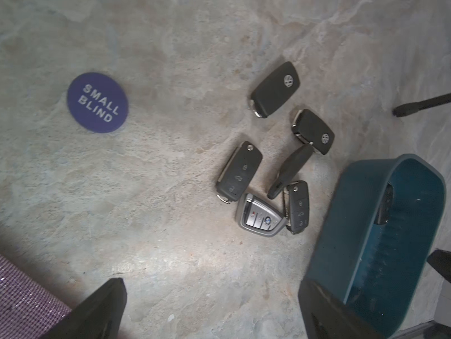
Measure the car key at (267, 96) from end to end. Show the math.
Real size ≈ 6.6 cm
Opposite edges: (253, 110), (295, 71)
Apparent size = √((295 - 253)² + (110 - 71)²) = 57 px
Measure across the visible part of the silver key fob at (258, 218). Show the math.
Real size ≈ 3.7 cm
Opposite edges: (252, 231), (267, 204)
Apparent size = √((267 - 252)² + (231 - 204)²) = 31 px
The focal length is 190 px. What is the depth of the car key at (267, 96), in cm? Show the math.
Distance = focal length × real size / apparent size = 190 × 6.6 / 57 = 22.0 cm
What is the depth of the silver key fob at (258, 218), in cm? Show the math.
Distance = focal length × real size / apparent size = 190 × 3.7 / 31 = 22.7 cm
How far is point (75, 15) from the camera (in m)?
0.153
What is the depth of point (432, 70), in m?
0.333
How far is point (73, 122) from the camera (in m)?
0.162
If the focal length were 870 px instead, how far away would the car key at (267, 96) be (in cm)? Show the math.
Distance = focal length × real size / apparent size = 870 × 6.6 / 57 = 100.7 cm
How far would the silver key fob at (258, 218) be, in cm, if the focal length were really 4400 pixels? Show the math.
Distance = focal length × real size / apparent size = 4400 × 3.7 / 31 = 525.2 cm
